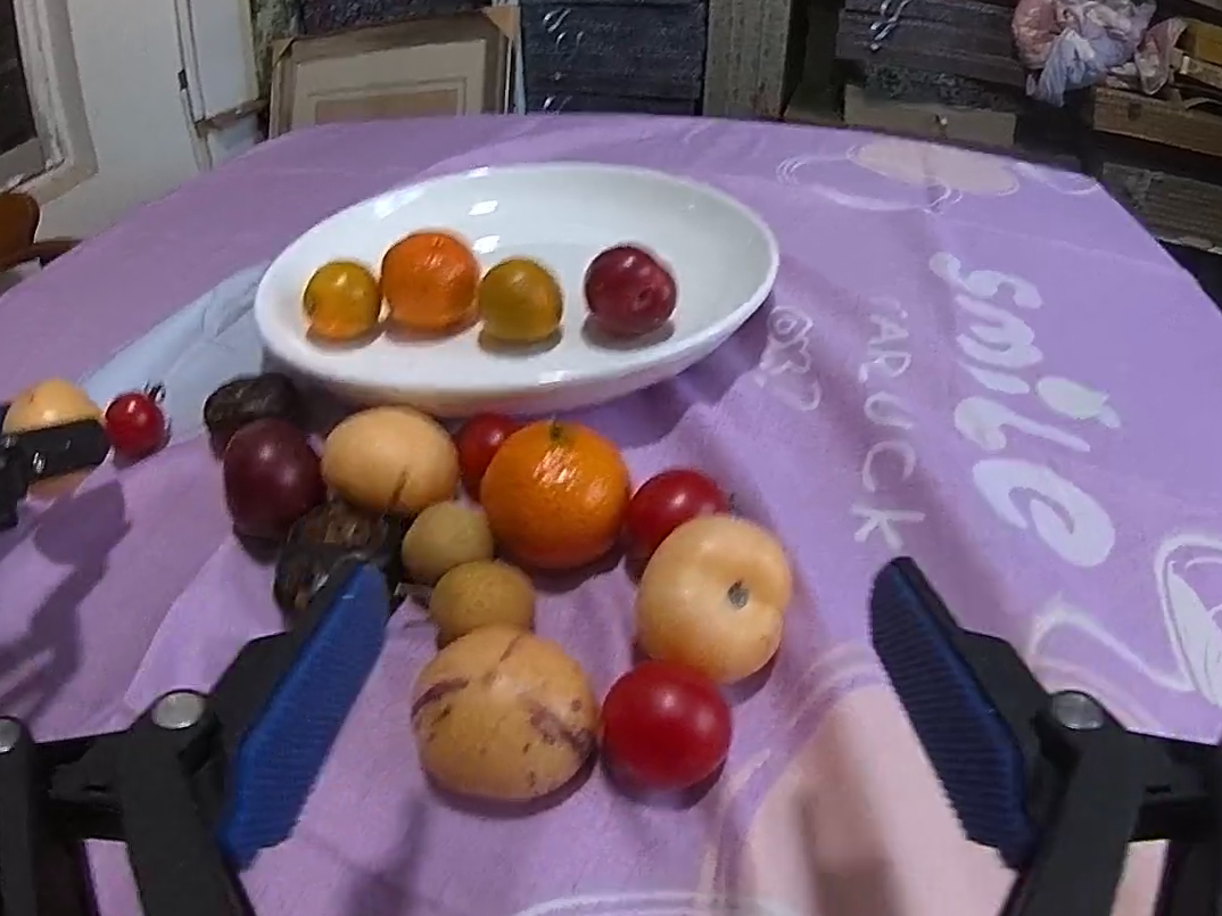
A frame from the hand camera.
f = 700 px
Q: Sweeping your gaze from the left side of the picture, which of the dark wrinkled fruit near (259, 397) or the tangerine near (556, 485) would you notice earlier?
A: the dark wrinkled fruit
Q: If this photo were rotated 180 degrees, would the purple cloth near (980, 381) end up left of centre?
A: yes
